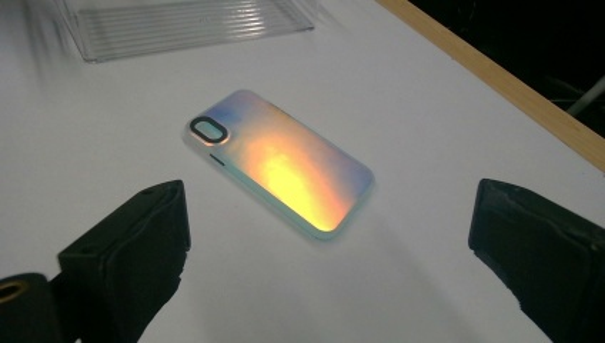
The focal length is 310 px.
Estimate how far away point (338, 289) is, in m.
0.195
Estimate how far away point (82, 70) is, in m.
0.278
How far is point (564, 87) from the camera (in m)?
1.608
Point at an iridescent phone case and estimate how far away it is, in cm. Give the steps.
Position in the image: (314, 182)
Endpoints: (208, 110), (352, 210)
Size in pixels = √((352 - 208)² + (210 - 110)²) = 175 px
True size ≈ 14.4 cm
Depth = focal length · true size / size in pixels = 310 · 14.4 / 175 = 25.5 cm
